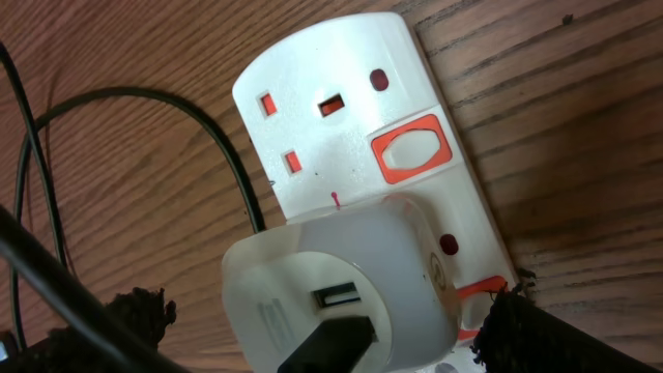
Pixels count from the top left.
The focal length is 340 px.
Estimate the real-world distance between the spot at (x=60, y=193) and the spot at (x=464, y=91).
~10.4 inches

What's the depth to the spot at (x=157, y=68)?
Close to 6.8 inches.

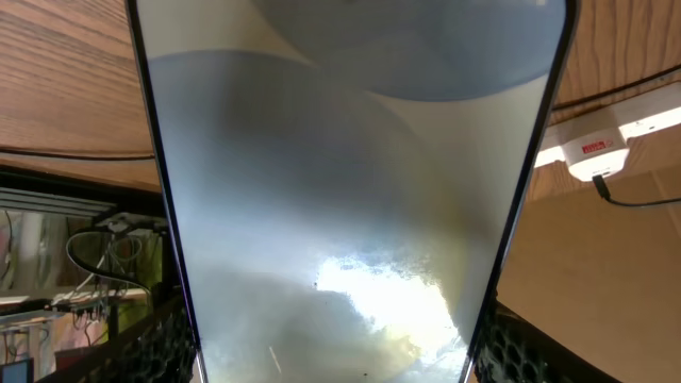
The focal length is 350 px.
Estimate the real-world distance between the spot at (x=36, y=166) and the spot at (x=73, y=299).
~44.1 inches

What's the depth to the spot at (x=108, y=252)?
Close to 45.6 inches.

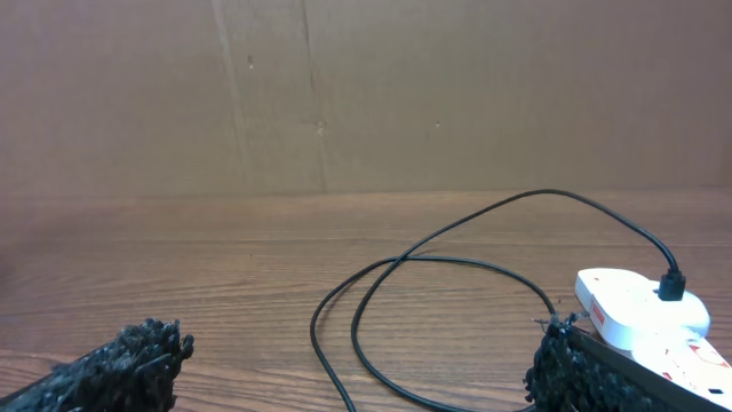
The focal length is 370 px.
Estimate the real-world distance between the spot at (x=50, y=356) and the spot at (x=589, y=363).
~18.2 inches

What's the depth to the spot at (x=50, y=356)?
Close to 14.0 inches.

